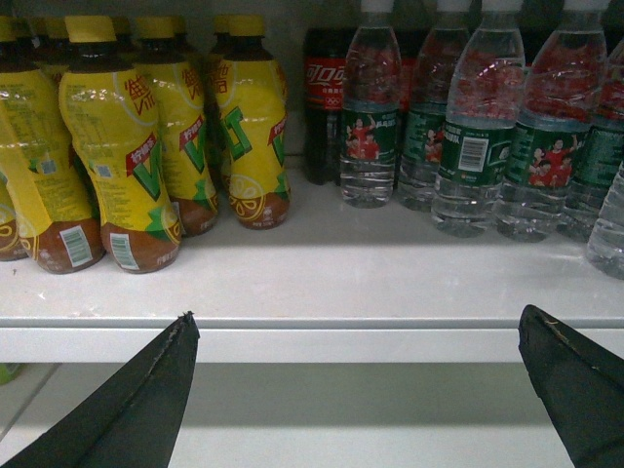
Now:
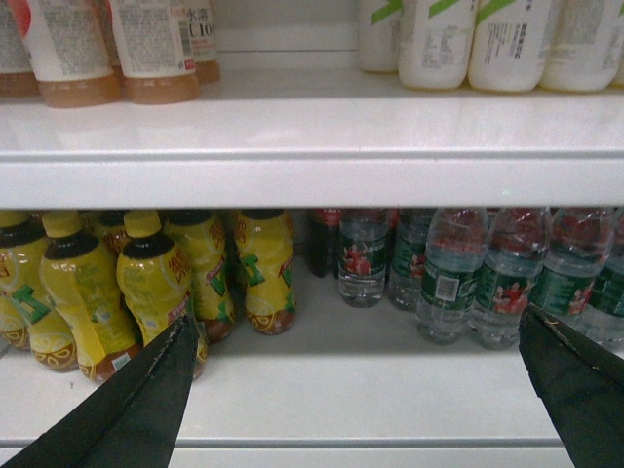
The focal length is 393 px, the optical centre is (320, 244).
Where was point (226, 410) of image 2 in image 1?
[202, 294]
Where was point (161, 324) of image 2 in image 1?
[117, 172]
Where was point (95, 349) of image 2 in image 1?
[37, 214]
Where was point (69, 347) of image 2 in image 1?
[11, 223]
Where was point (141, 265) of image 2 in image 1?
[88, 80]
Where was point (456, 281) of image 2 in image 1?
[485, 142]
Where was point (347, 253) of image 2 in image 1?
[351, 134]
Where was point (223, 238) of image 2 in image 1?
[201, 92]
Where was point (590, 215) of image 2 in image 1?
out of view
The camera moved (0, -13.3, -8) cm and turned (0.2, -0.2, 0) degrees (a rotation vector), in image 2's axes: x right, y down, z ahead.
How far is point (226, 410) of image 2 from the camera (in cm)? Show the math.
Match in image 1: (202, 294)
Lens distortion: small
Without the rotation = (202, 294) rotated by (-0.2, 0.2, 0) degrees = (203, 295)
Disparity in y = 295 − 410 = -115 px
Pixels from centre = 295 − 244 = 51 px
Depth = (focal length × move down − pixels from centre × move ahead) / disparity = (393 × (-13.3) − 51 × (-8)) / (-115) = (-5226.9 − (-408)) / (-115) = -4818.9 / (-115) = 41.9 cm
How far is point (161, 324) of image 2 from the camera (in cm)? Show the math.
Match in image 1: (117, 172)
Lens distortion: small
Without the rotation = (117, 172) rotated by (-0.2, 0.2, 0) degrees = (119, 174)
Disparity in y = 174 − 324 = -150 px
Pixels from centre = 174 − 244 = -70 px
Depth = (focal length × move down − pixels from centre × move ahead) / disparity = (393 × (-13.3) − (-70) × (-8)) / (-150) = (-5226.9 − 560) / (-150) = -5786.9 / (-150) = 38.6 cm
